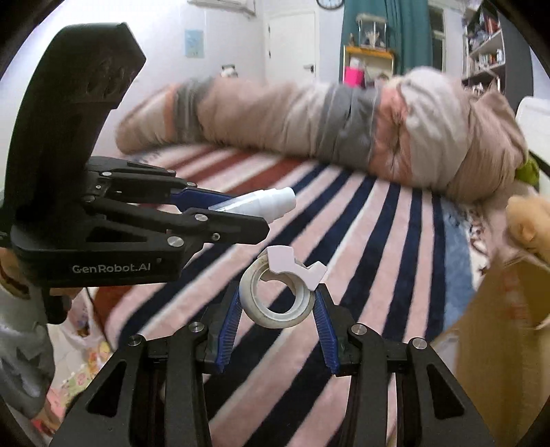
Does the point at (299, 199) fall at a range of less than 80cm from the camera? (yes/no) Yes.
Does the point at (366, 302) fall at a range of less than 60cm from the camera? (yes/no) Yes.
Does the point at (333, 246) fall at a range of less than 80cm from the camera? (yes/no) Yes.
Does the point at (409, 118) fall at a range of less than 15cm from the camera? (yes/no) No.
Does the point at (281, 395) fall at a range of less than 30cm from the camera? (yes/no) Yes.
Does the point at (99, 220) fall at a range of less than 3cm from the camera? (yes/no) No.
